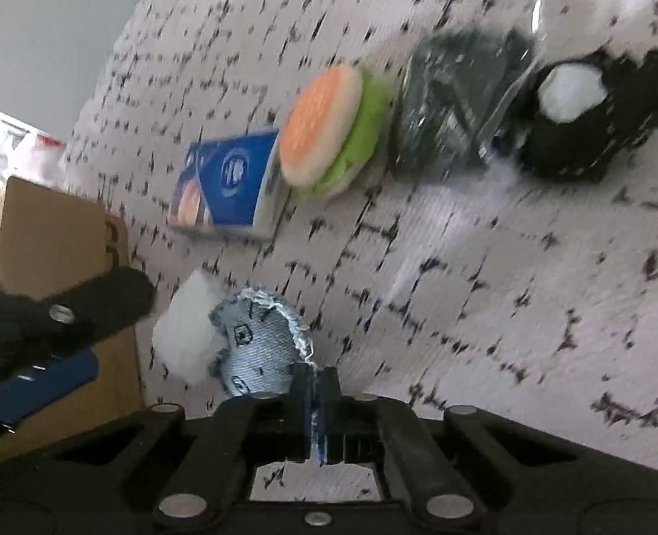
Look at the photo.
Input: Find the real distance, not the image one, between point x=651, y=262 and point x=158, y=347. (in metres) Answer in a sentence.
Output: In the real scene, point x=651, y=262 and point x=158, y=347 are separated by 0.206 metres, point to point.
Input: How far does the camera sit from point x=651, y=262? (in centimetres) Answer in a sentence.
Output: From the viewpoint of this photo, point x=651, y=262 is 11.5 centimetres away.
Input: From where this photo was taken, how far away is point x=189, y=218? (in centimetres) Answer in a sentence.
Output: From the lens, point x=189, y=218 is about 22.5 centimetres away.
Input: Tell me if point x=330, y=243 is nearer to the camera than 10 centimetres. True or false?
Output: False.
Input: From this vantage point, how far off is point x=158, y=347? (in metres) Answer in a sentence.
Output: From where the picture was taken, point x=158, y=347 is about 0.206 metres away.
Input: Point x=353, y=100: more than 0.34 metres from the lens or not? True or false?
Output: False.
